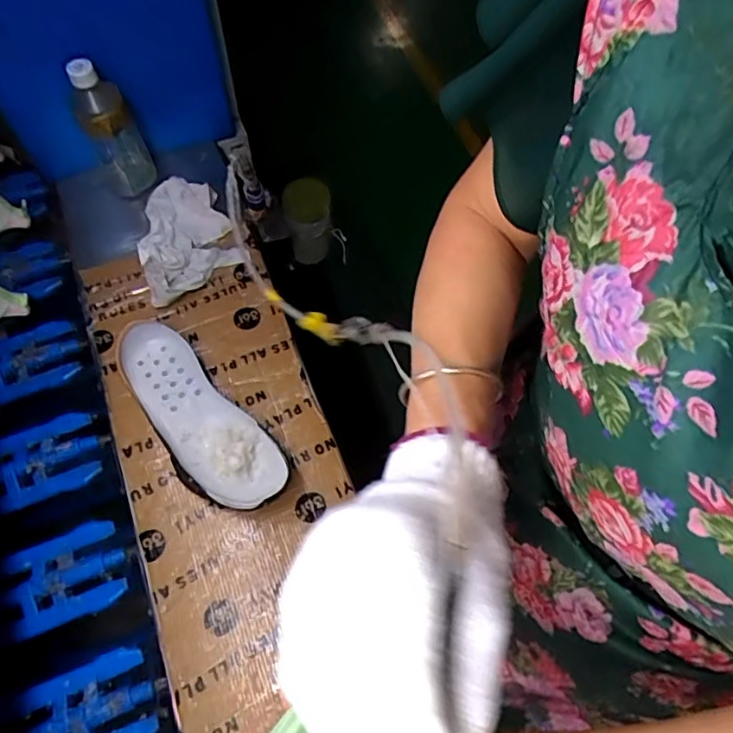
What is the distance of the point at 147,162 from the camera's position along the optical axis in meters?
0.782

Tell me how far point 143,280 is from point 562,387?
604 mm

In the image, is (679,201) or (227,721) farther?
(227,721)

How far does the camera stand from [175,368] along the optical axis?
648 mm

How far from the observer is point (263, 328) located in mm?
704

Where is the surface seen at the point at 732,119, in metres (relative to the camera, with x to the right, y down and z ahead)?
(0.110, -0.074, 0.168)

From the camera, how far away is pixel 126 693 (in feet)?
1.821

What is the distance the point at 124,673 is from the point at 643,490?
56.2 cm

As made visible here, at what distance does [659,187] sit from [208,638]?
552 millimetres

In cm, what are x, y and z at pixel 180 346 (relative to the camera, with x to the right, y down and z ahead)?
(-21.7, -2.4, 65.3)

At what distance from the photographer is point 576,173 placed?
21.9 centimetres

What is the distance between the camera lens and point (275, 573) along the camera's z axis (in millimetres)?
587

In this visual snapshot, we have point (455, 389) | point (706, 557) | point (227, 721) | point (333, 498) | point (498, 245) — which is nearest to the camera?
point (706, 557)

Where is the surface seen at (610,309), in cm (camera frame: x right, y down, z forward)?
(9.3, -2.2, 21.4)

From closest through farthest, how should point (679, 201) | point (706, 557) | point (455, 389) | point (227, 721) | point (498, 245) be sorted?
1. point (679, 201)
2. point (706, 557)
3. point (455, 389)
4. point (498, 245)
5. point (227, 721)

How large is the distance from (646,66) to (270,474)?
0.501 meters

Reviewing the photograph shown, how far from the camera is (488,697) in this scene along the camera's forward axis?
205 millimetres

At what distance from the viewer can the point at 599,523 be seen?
0.274 meters

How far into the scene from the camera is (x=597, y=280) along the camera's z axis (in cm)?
21.6

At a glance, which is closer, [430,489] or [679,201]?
[679,201]

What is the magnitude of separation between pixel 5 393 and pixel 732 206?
0.739 metres

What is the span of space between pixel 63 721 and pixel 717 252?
662mm
